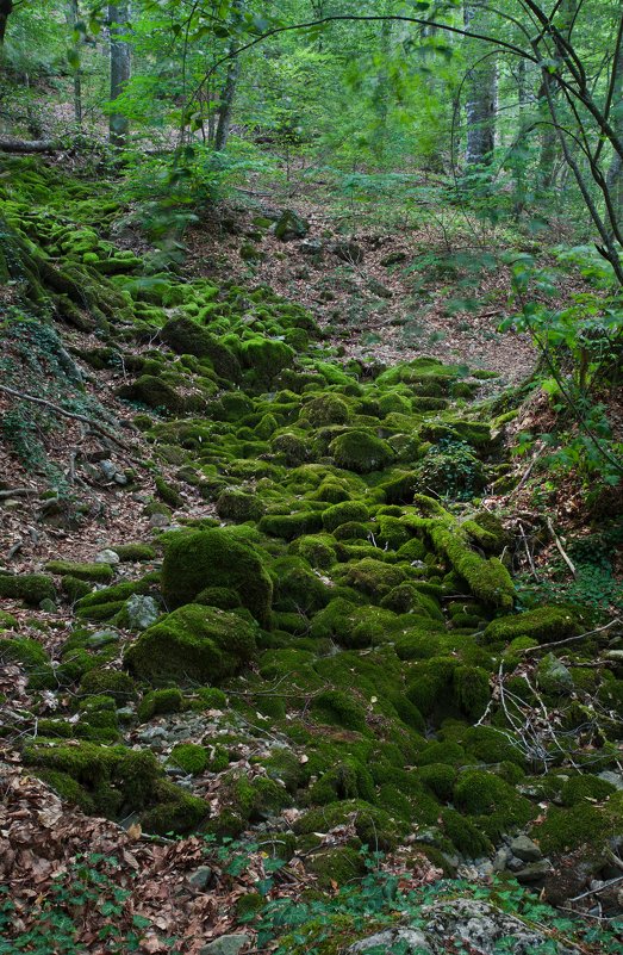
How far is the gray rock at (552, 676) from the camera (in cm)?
532.0
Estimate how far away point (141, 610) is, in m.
5.527
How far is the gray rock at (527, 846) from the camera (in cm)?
394.1
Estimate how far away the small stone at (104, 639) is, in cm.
517.6
